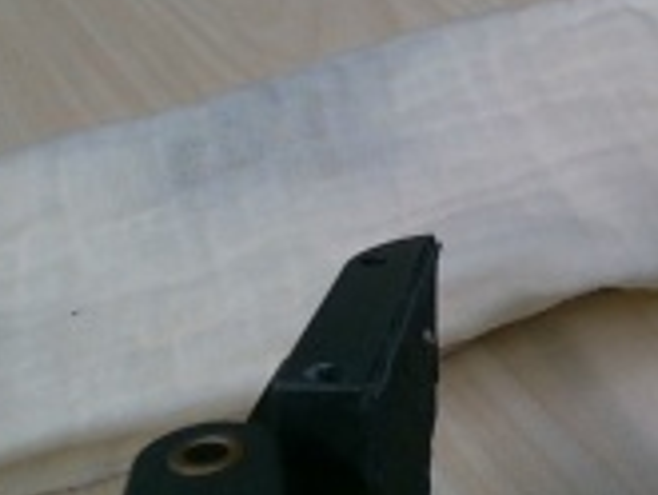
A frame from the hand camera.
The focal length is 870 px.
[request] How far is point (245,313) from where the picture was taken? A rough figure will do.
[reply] Around 15 cm
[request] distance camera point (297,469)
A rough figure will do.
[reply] Around 7 cm
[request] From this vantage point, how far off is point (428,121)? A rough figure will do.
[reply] Around 17 cm
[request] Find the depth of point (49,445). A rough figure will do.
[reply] Around 16 cm
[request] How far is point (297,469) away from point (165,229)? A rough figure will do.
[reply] Around 10 cm
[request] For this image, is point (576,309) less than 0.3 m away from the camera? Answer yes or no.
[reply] Yes
